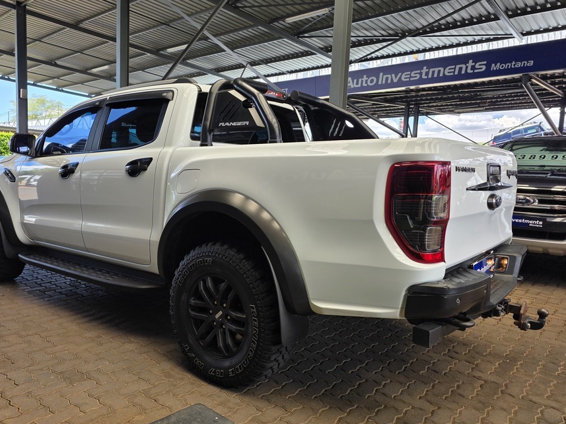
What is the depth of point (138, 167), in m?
2.844
